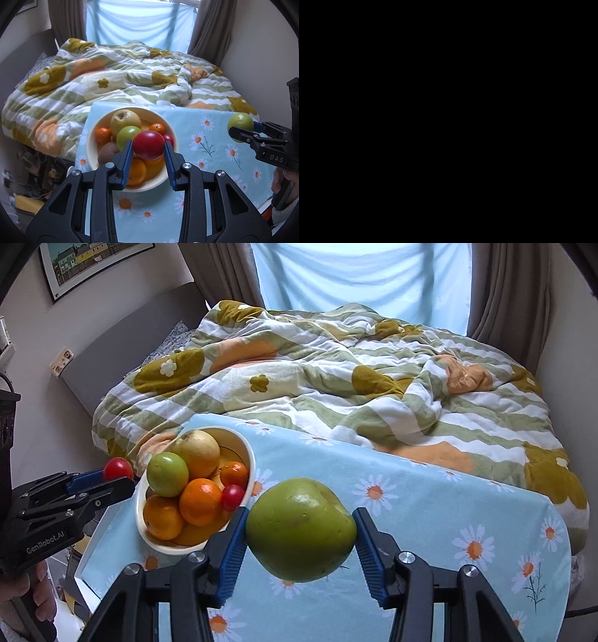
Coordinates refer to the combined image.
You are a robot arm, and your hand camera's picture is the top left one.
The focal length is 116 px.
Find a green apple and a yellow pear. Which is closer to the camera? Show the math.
Green apple: pixel (127, 135), depth ≈ 17.9 cm
Yellow pear: pixel (124, 120), depth ≈ 22.4 cm
Compare the depths: 17.9 < 22.4
Closer to the camera: green apple
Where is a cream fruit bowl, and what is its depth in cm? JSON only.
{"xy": [90, 146], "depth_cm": 21.9}
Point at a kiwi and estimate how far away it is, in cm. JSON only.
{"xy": [107, 155], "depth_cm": 20.0}
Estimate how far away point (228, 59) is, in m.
0.989
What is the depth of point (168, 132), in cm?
26.4
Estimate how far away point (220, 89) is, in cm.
76.9
